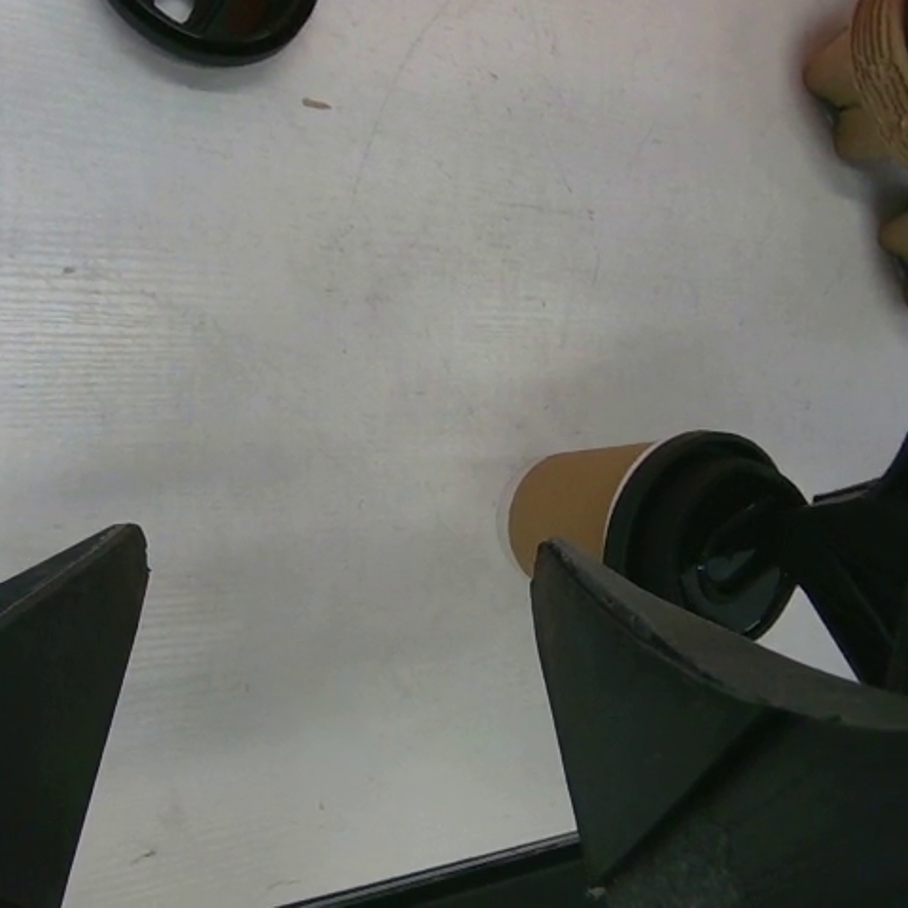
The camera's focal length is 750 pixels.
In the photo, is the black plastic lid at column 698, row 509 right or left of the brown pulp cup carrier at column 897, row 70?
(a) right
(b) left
(b)
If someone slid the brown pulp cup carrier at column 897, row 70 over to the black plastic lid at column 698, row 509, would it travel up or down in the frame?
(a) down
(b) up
(a)
